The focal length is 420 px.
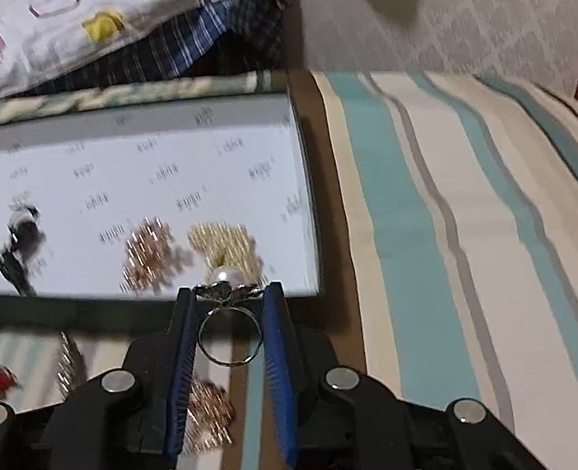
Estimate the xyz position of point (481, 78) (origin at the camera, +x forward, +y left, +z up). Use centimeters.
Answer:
(48.1, -26.0, 19.6)

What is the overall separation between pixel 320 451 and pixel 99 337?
18.4 cm

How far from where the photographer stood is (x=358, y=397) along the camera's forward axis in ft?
0.239

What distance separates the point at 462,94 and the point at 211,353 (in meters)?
0.381

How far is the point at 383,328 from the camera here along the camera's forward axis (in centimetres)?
21.7

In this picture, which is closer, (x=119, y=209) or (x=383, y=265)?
(x=383, y=265)

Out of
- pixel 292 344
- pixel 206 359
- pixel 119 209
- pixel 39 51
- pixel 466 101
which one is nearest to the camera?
pixel 292 344

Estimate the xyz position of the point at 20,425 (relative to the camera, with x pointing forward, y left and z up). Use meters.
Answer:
(0.058, 0.046, -0.036)

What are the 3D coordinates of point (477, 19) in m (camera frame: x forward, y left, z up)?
(0.662, -0.375, 0.392)

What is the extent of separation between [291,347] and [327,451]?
0.028m

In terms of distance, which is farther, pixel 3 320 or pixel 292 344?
pixel 3 320

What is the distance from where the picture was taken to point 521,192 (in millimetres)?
292

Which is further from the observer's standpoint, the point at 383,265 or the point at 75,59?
the point at 75,59

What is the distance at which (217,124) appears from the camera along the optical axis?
354 mm

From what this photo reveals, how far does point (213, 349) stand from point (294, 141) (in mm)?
180

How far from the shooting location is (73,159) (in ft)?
1.095

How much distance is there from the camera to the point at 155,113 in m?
0.342

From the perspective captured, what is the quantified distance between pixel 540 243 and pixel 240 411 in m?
0.222

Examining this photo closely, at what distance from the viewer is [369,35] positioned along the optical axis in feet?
2.812

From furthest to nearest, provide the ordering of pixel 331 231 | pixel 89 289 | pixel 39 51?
1. pixel 39 51
2. pixel 331 231
3. pixel 89 289

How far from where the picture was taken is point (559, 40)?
57.2 centimetres

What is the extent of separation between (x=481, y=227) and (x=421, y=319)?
9.1cm

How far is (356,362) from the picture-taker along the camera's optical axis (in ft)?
0.664
